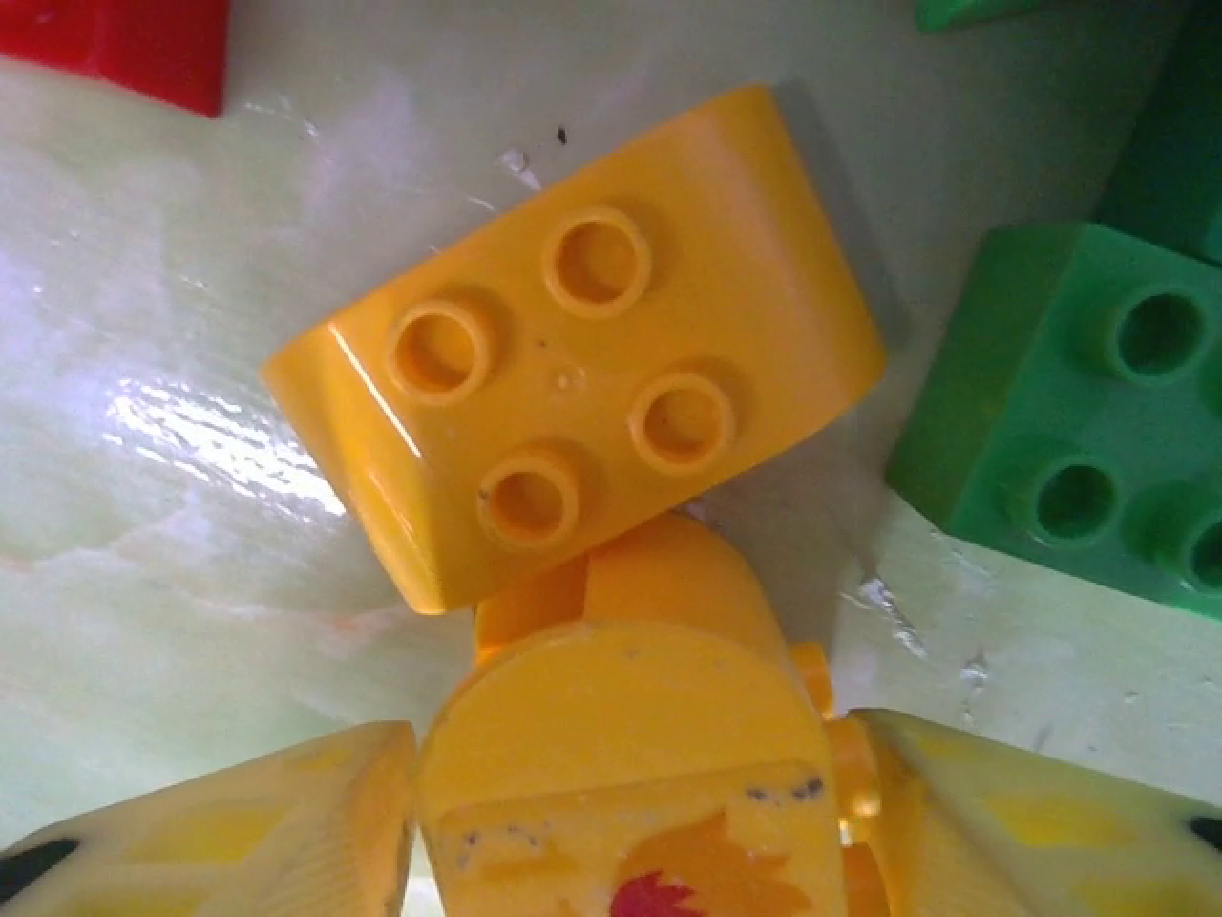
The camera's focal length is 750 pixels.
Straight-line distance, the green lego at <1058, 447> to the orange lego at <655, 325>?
4.0 cm
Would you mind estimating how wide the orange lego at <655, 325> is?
3.1 cm
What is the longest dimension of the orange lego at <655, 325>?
5.7 cm
